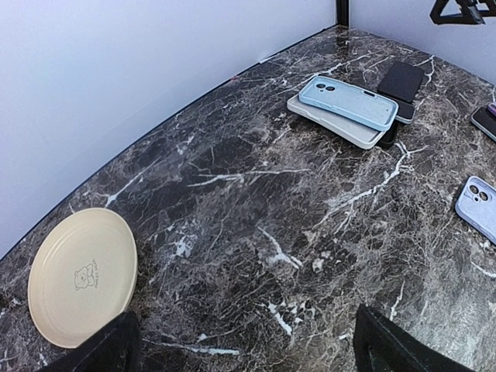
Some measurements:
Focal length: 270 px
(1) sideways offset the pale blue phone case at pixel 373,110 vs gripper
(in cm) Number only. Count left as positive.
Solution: -19.1
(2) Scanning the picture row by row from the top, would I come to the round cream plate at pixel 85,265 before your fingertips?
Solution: yes
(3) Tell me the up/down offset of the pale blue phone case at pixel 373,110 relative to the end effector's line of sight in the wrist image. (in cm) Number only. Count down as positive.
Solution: -4.8
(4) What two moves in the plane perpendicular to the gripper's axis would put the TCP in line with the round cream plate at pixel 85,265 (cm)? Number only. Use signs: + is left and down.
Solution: 21.9, 13.9
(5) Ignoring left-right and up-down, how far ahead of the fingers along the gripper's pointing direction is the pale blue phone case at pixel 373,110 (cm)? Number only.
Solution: 30.6
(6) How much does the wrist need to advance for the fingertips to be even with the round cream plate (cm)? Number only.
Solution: 17.9
